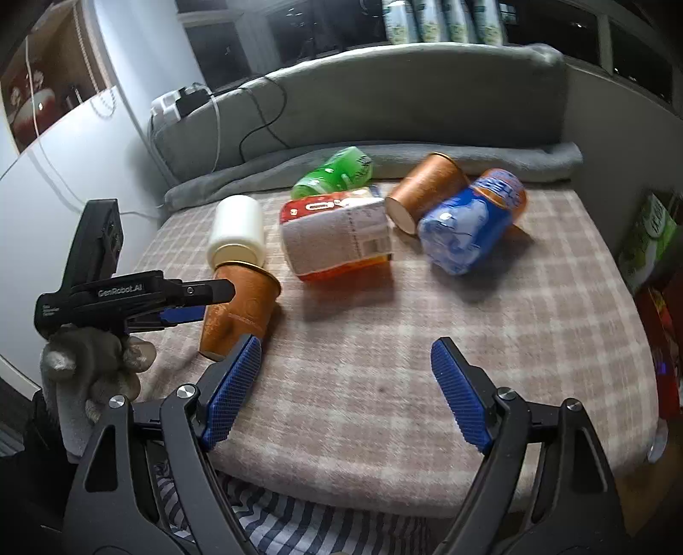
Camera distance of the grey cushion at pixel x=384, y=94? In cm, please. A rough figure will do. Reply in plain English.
Measured from the camera, the grey cushion at pixel x=384, y=94 is 33 cm away.
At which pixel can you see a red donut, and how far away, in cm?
The camera can't see the red donut from here.
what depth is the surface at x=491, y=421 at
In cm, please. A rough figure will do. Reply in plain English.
Relative to the camera, the surface at x=491, y=421 sits at a depth of 6 cm.
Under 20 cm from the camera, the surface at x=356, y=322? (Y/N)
N.
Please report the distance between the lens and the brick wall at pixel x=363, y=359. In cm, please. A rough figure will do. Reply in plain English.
There isn't a brick wall in this view.
